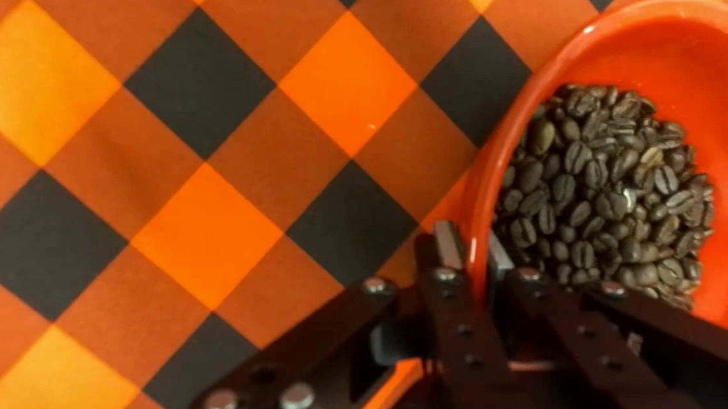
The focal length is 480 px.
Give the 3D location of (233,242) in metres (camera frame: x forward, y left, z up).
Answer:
(0.188, 0.051, -0.015)

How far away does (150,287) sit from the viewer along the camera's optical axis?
18.4 centimetres

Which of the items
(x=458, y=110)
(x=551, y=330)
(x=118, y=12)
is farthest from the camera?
(x=458, y=110)

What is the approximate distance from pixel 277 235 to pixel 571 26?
153 millimetres

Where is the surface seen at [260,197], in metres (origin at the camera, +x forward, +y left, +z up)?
(0.188, 0.041, 0.003)

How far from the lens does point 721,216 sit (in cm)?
19.9

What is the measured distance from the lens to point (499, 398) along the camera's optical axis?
7.8cm

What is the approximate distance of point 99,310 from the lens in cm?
18.1

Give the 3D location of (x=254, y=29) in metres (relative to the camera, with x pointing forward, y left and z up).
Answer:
(0.181, 0.041, 0.066)

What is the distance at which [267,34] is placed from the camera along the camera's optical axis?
182mm

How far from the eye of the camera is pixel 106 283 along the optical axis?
18.1 cm

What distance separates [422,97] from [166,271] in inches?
4.79

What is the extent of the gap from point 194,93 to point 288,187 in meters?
0.049

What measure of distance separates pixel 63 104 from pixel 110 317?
8.0cm

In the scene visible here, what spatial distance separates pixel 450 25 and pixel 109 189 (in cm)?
14.7

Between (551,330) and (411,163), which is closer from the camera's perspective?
(551,330)

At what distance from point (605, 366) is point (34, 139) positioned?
0.620 feet

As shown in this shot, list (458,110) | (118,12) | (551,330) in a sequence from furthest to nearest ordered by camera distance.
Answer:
(458,110), (118,12), (551,330)

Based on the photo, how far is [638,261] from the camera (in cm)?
19.3

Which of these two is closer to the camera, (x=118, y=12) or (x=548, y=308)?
(x=548, y=308)

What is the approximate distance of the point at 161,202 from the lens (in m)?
0.181

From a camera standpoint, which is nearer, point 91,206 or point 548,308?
point 548,308

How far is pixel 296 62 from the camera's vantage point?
185 mm
